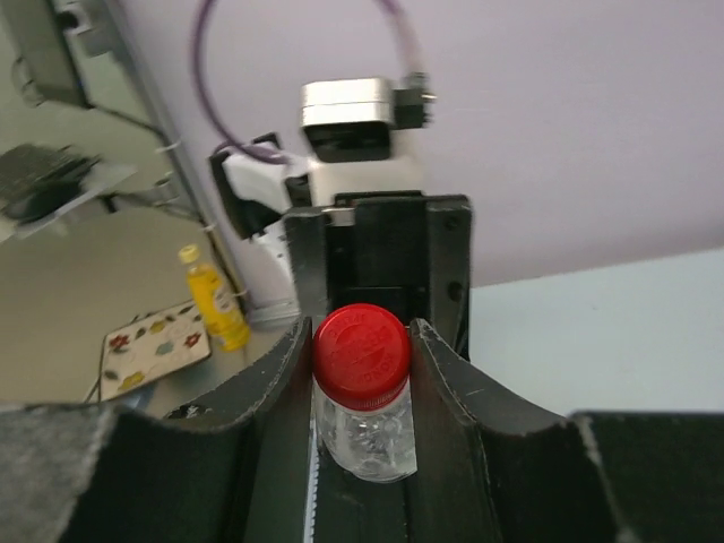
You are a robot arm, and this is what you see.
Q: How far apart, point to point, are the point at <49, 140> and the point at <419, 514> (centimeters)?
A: Best guess: 86.0 cm.
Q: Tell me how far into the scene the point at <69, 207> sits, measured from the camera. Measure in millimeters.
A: I'd estimate 597 mm.
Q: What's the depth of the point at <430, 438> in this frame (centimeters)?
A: Around 10.1 cm.
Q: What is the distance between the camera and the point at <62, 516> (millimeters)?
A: The depth is 31 mm.
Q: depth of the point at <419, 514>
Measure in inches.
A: Close to 21.6 in.
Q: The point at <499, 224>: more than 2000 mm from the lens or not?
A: nope
